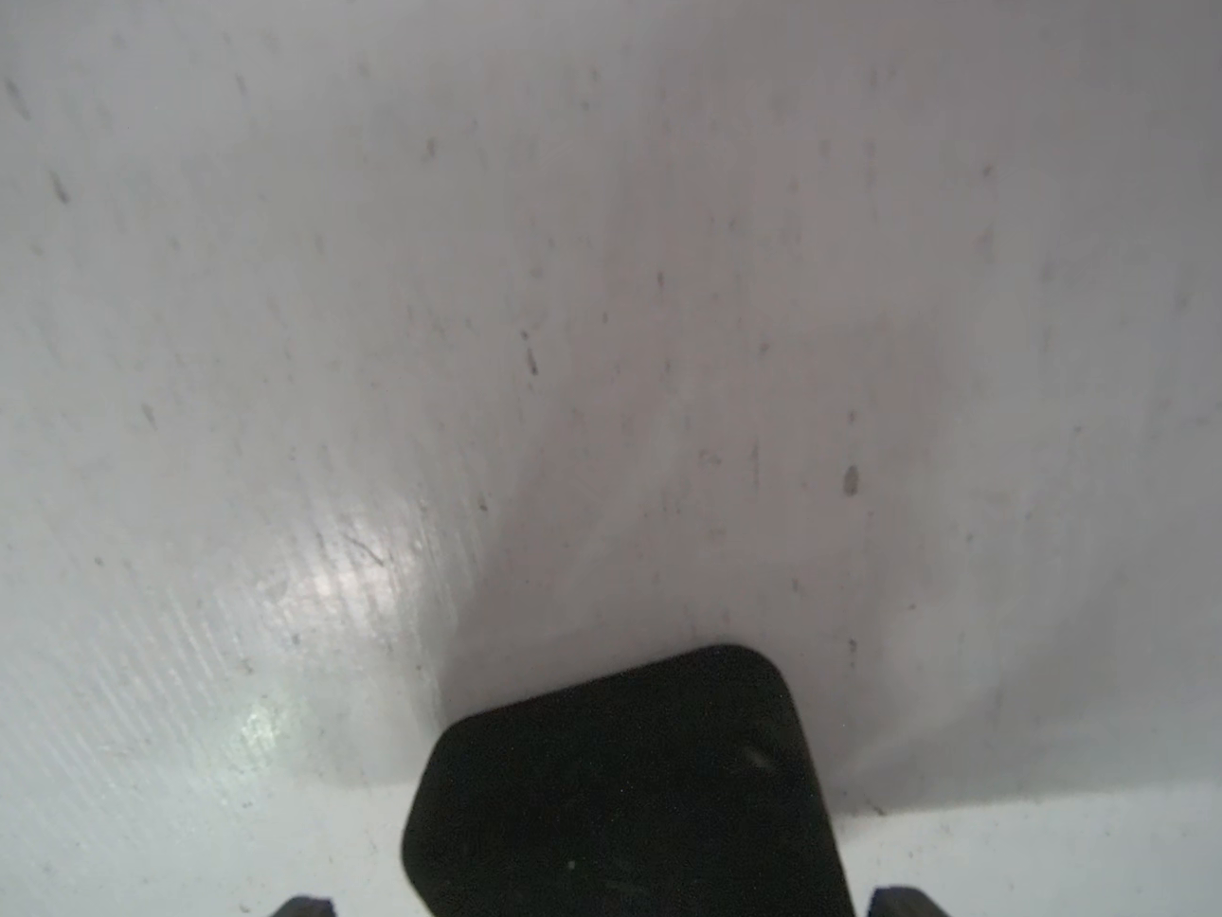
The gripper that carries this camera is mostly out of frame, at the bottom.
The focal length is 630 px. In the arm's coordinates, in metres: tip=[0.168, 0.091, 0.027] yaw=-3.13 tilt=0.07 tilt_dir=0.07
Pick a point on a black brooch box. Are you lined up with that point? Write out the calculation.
Black brooch box: at (628, 844)
Spot straight below the gripper: (564, 916)
Error right in the image ≈ 0.008 m
Error up in the image ≈ 0.023 m
Image right, in the arm's axes = (cos(yaw), sin(yaw)) = (cos(-3.13), sin(-3.13)) = (-1.000, -0.012)
Image up, in the arm's axes = (-sin(yaw), cos(yaw)) = (0.012, -1.000)
Move = error right × image right + error up × image up = 0.008 × (-1.000, -0.012) + 0.023 × (0.012, -1.000) = (-0.008, -0.023) m
New position = tip + move = (0.168, 0.091) + (-0.008, -0.023) = (0.160, 0.068) m
Distance to move = √((-0.008)² + (-0.023)²) = 0.024 m
Lined up (within 0.02 m)? 0.024 ≥ 0.02, so no
